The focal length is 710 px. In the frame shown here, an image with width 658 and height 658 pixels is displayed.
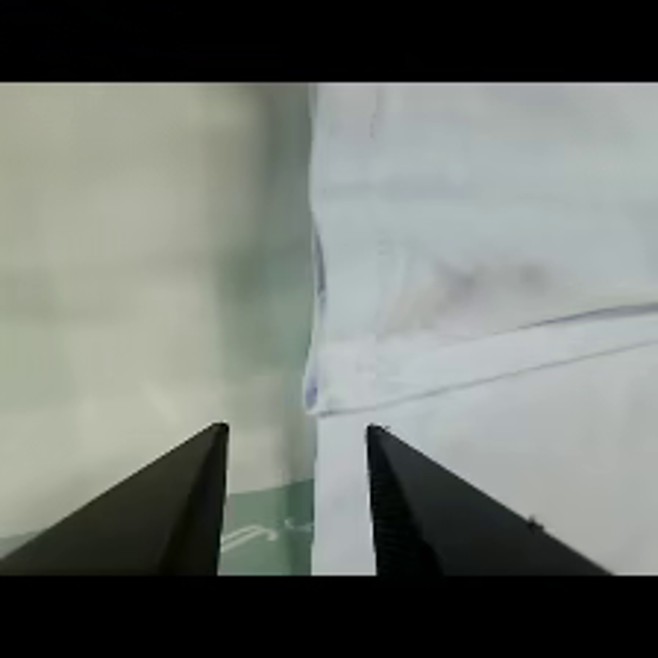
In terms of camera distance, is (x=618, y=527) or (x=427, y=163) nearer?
(x=427, y=163)

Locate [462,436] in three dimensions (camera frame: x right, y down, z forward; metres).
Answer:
(0.051, 0.031, 0.230)

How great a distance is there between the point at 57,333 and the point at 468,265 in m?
0.112

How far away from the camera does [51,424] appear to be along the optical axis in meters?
0.188

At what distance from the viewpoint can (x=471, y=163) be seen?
18.5 cm

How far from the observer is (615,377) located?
23.6 cm

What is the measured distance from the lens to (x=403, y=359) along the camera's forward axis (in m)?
0.209

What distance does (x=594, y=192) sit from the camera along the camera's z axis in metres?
0.199

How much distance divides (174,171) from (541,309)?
0.383ft

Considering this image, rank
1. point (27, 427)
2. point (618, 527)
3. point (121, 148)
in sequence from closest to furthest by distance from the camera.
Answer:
point (121, 148)
point (27, 427)
point (618, 527)

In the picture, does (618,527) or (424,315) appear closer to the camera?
(424,315)

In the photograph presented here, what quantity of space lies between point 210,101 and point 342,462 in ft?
0.380

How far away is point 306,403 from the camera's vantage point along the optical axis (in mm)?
207

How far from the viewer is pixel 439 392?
219 millimetres

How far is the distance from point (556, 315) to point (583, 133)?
55 mm

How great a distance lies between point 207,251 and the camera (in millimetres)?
177

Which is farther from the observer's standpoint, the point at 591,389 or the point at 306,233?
the point at 591,389

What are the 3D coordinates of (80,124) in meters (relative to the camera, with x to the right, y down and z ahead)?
(-0.050, -0.048, 0.156)

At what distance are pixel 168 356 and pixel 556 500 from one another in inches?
6.08

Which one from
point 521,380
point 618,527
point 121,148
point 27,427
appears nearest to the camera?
point 121,148

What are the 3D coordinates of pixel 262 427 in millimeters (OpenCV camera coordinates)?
(-13, 26, 207)

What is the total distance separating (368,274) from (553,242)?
0.056 meters

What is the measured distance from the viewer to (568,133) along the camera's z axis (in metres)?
0.188
